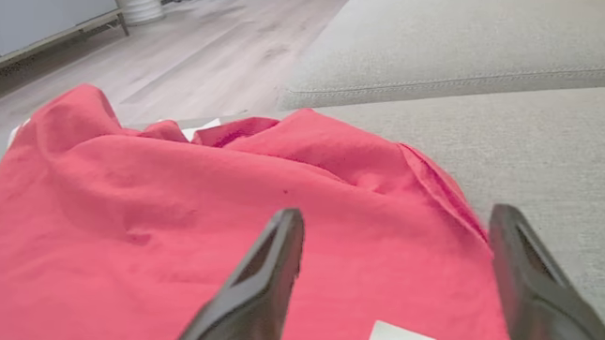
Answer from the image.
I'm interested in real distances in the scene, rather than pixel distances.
Based on this photo, what's the distance between pixel x=406, y=280 and pixel x=167, y=95? No need to be exact. Use a full sentence.
Between pixel x=406, y=280 and pixel x=167, y=95, the distance is 1794 mm.
I want to know how far pixel x=465, y=159 is from the camera. No need to be exact. Use a full sentence.
Pixel x=465, y=159 has a depth from the camera of 294 mm.
Depth estimate for pixel x=167, y=95, please. No need to be exact. Use a full sentence.
Pixel x=167, y=95 lies at roughly 1886 mm from the camera.
distance camera pixel x=76, y=73
No need to be exact. Use a full sentence.
The camera sees pixel x=76, y=73 at a depth of 2490 mm.
